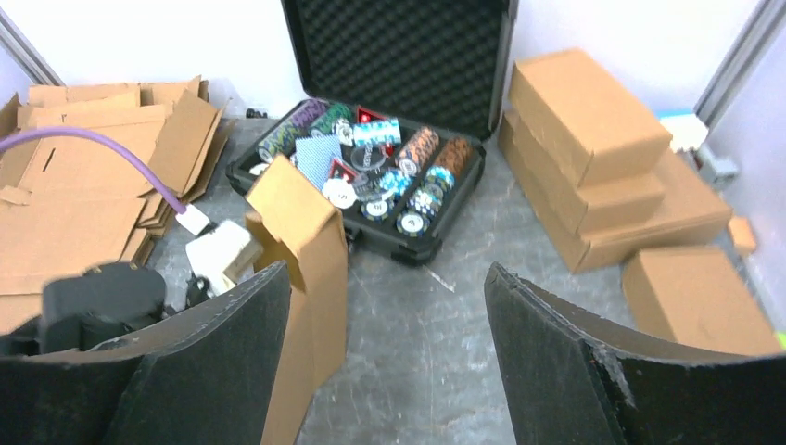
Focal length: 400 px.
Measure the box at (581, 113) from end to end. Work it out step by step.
True span ≈ 18.8 cm
Edges: (533, 58), (635, 175)
Span in pixels = √((635 − 533)² + (175 − 58)²) = 155 px
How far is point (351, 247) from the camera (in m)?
0.55
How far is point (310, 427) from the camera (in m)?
0.41
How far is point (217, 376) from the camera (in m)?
0.09
